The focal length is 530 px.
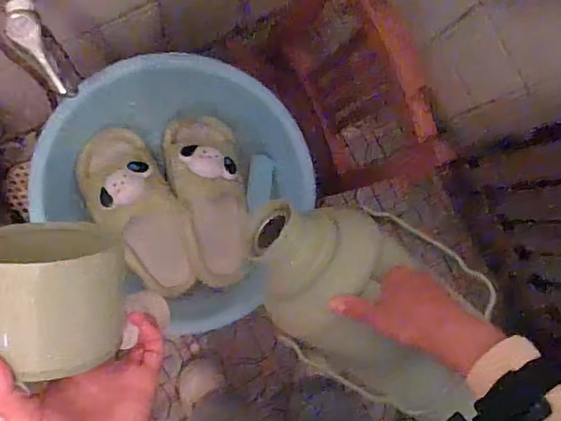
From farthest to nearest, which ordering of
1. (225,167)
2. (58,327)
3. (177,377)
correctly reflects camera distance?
(177,377) → (225,167) → (58,327)

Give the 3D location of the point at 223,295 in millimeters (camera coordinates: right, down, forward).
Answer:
(-78, 117, 726)

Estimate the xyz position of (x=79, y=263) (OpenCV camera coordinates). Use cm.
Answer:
(-13.4, 3.5, 35.3)

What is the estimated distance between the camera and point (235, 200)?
27.32 inches

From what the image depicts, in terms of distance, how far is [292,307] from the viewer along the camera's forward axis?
0.54 m

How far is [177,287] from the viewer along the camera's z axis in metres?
0.71

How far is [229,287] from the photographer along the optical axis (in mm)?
721

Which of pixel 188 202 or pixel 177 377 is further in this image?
pixel 177 377

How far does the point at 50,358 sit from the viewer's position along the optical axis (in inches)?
13.45

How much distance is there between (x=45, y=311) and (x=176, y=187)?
1.160 ft

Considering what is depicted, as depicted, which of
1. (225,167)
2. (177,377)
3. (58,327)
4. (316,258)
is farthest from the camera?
(177,377)

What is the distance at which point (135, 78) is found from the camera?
694 mm

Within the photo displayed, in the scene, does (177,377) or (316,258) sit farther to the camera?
(177,377)

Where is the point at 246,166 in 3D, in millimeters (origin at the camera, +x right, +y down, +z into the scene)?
(-47, -62, 743)

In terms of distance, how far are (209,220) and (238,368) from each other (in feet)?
1.48

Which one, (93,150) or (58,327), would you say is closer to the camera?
(58,327)

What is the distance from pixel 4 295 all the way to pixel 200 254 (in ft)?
1.24

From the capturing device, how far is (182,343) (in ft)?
3.35

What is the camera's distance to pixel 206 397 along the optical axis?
39.88 inches

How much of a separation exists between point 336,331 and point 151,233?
290 mm

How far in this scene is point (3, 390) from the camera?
0.32 meters

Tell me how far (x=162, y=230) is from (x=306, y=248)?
0.785 ft

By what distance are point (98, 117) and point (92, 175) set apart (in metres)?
0.08
